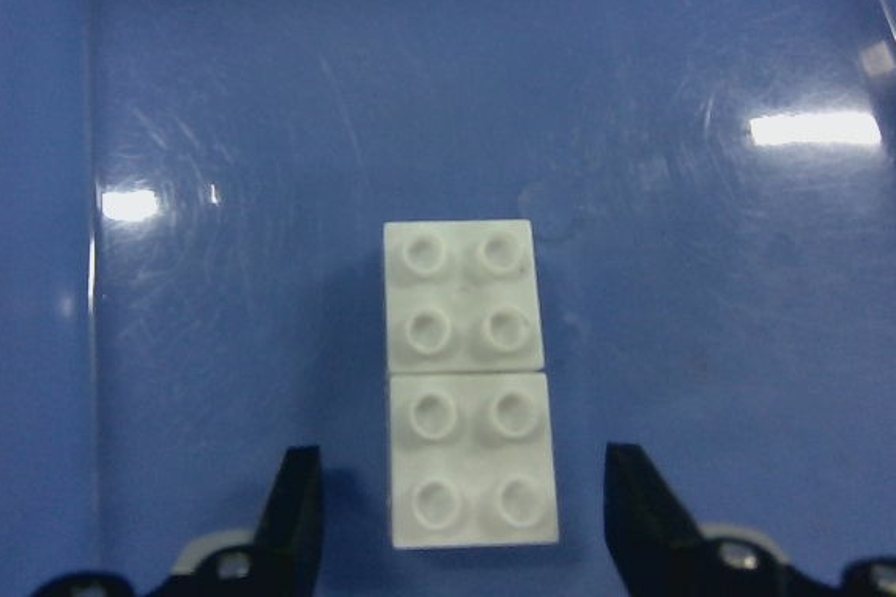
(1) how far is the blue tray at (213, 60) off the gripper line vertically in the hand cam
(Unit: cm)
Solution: up by 9.5 cm
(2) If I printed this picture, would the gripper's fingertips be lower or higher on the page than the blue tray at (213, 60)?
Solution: lower
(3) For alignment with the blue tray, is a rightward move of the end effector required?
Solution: no
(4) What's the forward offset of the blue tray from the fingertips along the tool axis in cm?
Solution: 3.8 cm
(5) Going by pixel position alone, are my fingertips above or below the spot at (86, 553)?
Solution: above
